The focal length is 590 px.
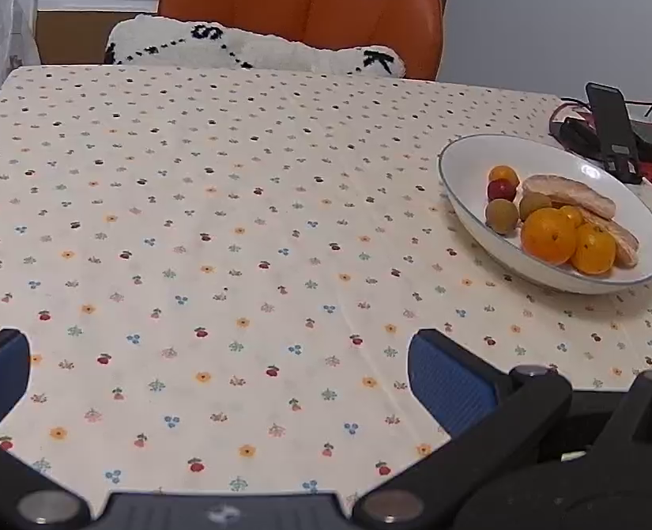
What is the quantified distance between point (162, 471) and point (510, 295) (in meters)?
0.26

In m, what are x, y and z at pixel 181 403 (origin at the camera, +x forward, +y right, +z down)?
(0.284, -0.070, 0.071)

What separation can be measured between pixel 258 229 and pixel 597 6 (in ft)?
4.08

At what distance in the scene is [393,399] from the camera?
0.32m

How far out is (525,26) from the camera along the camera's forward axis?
4.985ft

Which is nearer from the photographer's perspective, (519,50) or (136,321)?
(136,321)

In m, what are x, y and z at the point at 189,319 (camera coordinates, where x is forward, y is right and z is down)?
(0.329, -0.077, 0.032)

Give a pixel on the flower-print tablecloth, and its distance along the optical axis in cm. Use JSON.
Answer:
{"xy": [196, 221], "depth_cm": 40.2}

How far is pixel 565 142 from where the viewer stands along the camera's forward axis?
644 mm

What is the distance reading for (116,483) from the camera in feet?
0.78

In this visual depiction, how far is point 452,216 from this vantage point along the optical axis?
0.47m

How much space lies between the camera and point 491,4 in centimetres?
165.8

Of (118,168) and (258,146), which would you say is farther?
(258,146)

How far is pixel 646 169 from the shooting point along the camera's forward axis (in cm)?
65.3

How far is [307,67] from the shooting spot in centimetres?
88.6

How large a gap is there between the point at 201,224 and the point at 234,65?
54.4cm

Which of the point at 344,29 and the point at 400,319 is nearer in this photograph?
the point at 400,319

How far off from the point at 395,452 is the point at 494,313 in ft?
0.46
